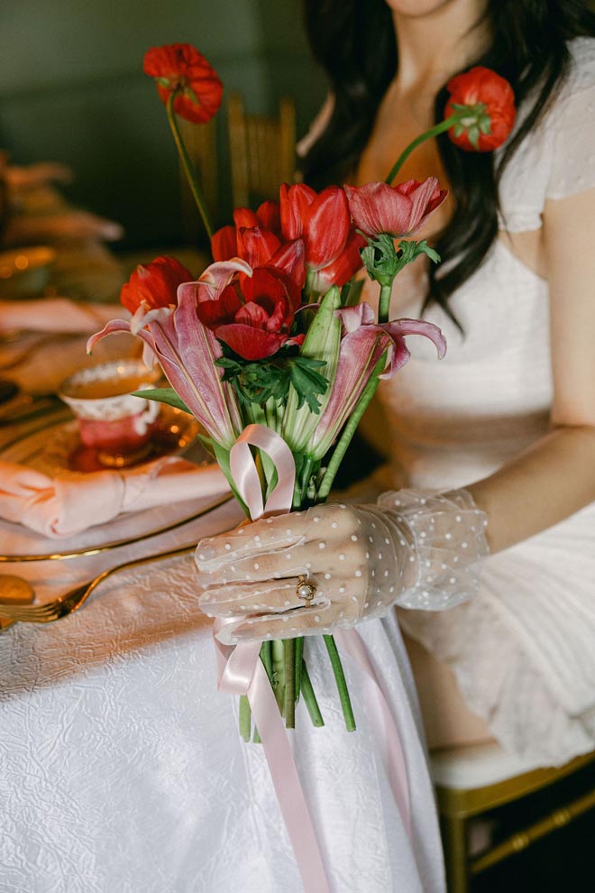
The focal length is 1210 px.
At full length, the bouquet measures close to 39.5 centimeters.
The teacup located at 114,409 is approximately 8.3 centimeters in width.
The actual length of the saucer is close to 15.0 centimeters.
